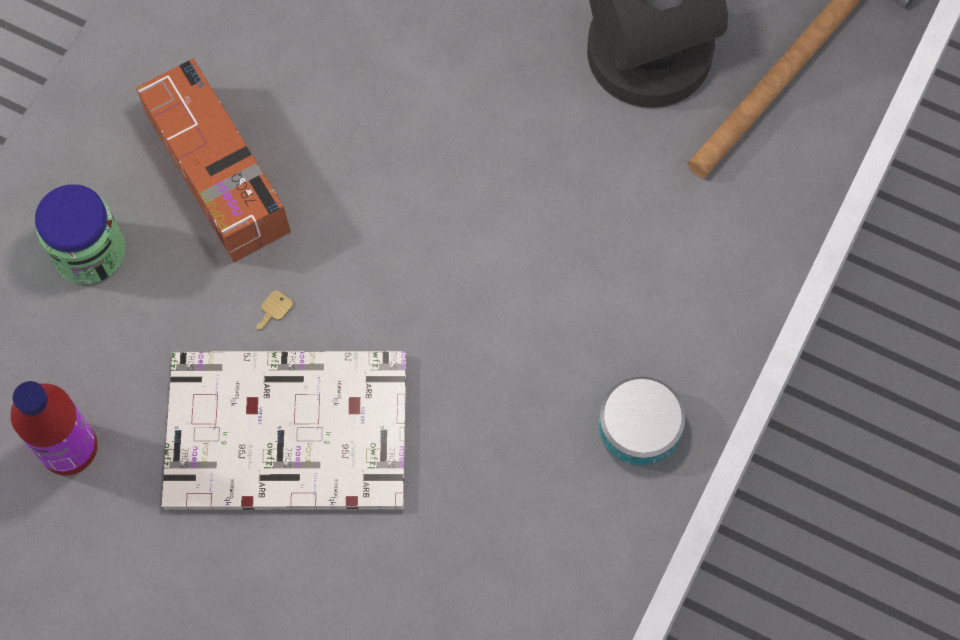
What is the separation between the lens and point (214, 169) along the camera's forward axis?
1817 mm

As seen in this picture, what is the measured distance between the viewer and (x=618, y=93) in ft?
6.237

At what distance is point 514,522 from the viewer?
1.746 meters

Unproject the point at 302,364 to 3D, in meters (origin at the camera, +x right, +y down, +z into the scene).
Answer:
(-0.182, 0.046, 1.795)

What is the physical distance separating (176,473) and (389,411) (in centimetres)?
22.2

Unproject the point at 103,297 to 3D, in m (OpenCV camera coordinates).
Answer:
(-0.395, -0.024, 1.838)

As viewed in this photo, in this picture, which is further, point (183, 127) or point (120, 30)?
point (120, 30)

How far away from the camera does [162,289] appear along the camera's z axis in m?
1.841

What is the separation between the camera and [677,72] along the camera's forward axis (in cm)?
188.8

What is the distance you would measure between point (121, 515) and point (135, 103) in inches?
18.31

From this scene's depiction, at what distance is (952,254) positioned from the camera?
267.3cm

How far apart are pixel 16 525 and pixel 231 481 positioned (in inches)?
8.63

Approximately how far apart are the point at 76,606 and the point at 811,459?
1.218 metres

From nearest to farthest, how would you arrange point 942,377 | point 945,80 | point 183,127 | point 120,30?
point 183,127
point 120,30
point 942,377
point 945,80

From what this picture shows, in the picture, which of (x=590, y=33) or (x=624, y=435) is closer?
(x=624, y=435)

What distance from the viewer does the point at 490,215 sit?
6.128ft

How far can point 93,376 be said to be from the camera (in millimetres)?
1806
